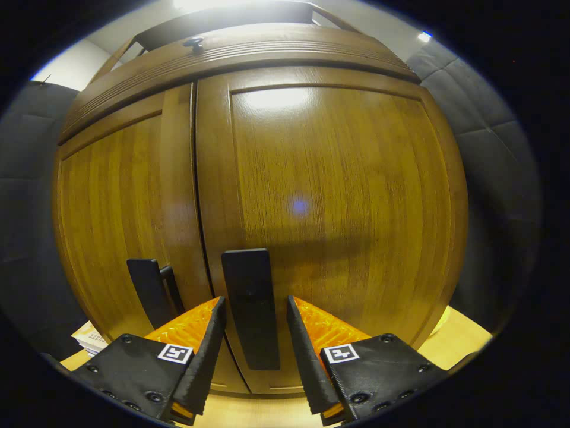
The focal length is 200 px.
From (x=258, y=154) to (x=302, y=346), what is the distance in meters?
0.14

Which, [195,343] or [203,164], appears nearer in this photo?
[195,343]

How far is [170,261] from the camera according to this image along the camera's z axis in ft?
0.44

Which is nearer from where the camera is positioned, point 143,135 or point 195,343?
point 195,343

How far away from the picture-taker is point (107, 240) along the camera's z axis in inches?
5.10

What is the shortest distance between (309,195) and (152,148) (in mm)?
140

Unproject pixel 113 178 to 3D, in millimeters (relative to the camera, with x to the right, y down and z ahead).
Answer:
(-164, -41, 127)

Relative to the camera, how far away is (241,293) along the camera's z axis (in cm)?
11.9

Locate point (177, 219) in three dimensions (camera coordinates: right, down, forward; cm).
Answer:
(-8.4, 0.5, 13.3)

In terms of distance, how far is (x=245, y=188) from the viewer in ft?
0.44

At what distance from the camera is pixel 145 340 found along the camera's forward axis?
2.08 inches

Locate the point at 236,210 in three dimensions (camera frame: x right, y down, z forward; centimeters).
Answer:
(-3.5, -0.3, 13.5)

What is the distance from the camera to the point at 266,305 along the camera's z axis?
0.397 feet

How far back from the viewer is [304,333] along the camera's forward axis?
3.40 inches

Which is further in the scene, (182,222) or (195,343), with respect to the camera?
(182,222)

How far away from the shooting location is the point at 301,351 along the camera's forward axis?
0.07 meters

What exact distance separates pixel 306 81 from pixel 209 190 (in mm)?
138

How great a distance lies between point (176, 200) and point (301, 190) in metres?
0.10

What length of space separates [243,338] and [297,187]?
143 millimetres

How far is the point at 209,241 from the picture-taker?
13.6 centimetres

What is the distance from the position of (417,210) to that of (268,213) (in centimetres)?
13.0
